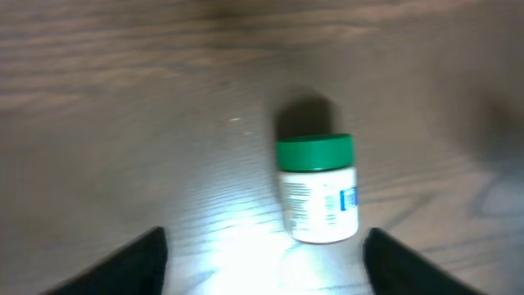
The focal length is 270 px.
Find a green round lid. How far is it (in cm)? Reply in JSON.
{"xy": [312, 152], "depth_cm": 20.3}
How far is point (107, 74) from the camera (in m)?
0.24
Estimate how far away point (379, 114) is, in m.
0.27
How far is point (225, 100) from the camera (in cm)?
25.5
